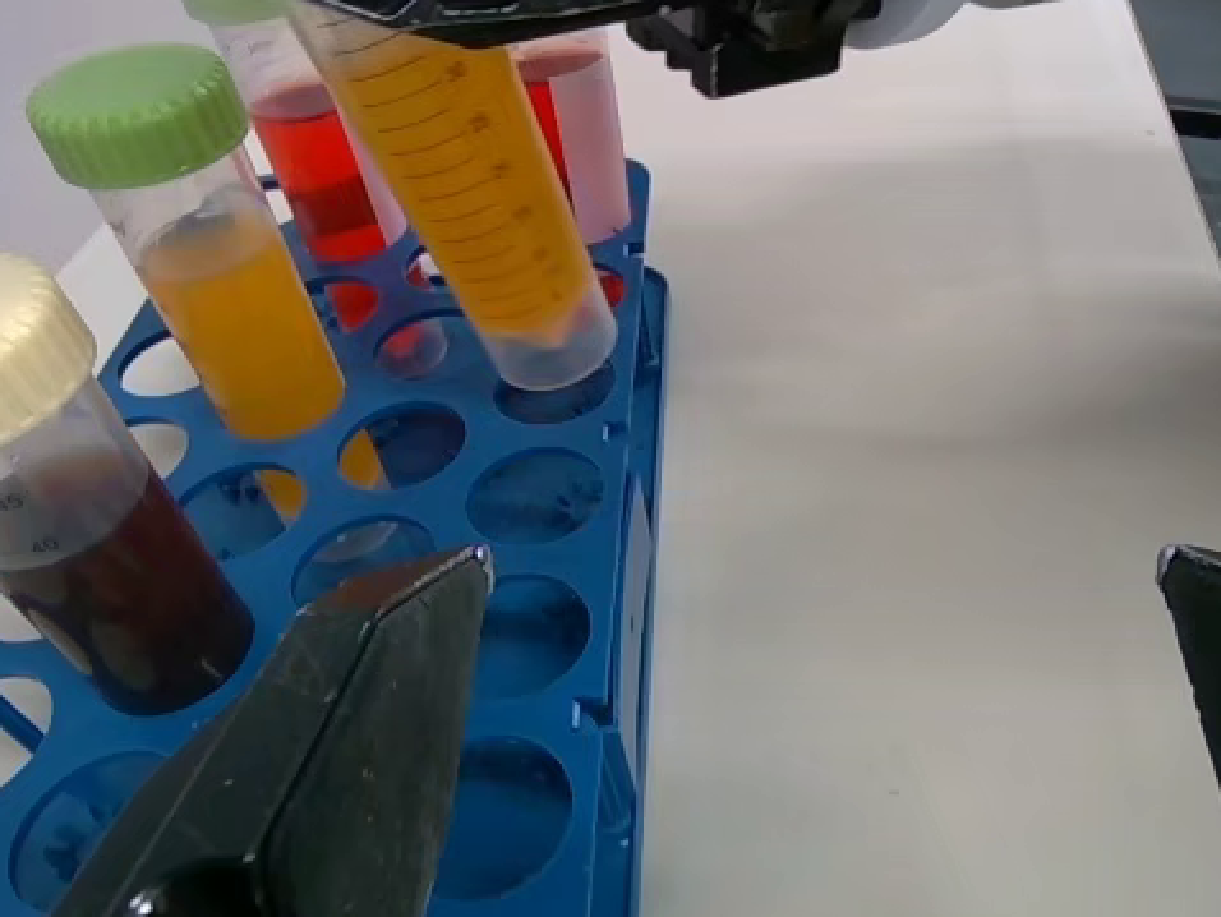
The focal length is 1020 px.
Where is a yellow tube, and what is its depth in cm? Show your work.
Pixel: (471, 187)
Edges: (402, 209), (542, 135)
Apparent size = √((542 - 402)² + (209 - 135)²) = 158 px
True size ≈ 2.9 cm
Depth = focal length · true size / apparent size = 1020 · 2.9 / 158 = 18.7 cm
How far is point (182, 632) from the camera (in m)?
0.17
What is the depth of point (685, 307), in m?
0.32
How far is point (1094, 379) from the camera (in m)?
0.29
